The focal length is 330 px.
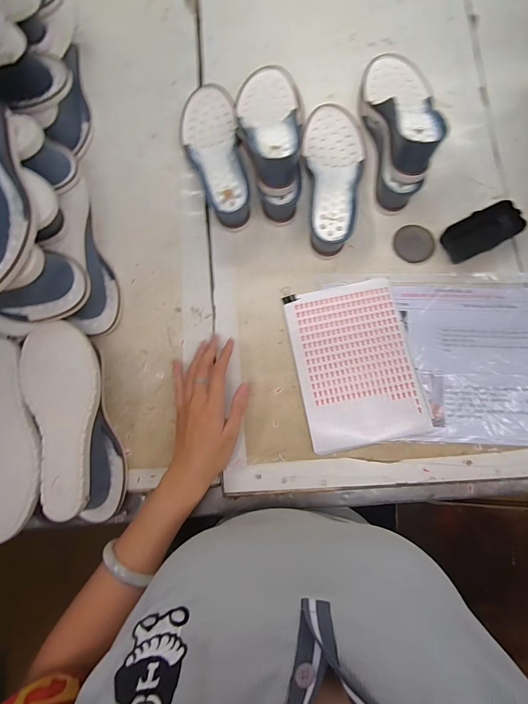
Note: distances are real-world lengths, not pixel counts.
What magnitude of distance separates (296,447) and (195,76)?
1.968 feet

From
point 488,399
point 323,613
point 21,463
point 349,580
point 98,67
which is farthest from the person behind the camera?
point 98,67

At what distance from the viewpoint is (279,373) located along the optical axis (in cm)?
45.5

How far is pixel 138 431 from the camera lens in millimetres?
455

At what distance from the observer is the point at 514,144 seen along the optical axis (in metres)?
0.496

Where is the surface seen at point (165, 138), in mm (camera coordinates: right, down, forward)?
(-156, -336, 526)

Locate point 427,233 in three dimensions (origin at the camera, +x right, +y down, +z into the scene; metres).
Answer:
(0.232, -0.168, 0.474)

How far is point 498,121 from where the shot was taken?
1.656 feet

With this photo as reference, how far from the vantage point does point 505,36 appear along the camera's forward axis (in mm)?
524

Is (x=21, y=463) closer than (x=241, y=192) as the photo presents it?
Yes

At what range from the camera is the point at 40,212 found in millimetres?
358

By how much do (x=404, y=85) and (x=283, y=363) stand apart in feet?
1.458

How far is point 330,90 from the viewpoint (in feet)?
1.710

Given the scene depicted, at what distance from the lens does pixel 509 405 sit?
0.427m

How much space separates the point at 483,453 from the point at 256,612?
349 mm

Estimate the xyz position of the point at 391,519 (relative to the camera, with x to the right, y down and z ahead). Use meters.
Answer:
(0.244, 0.319, 0.637)

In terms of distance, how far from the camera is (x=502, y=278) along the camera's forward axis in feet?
1.509

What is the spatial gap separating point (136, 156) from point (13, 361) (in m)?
0.349

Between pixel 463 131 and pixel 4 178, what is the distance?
61.3 centimetres

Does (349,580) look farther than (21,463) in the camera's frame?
No

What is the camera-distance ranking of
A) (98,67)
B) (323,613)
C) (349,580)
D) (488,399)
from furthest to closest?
(98,67)
(488,399)
(349,580)
(323,613)

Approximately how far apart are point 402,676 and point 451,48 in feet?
2.504

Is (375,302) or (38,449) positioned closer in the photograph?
(38,449)
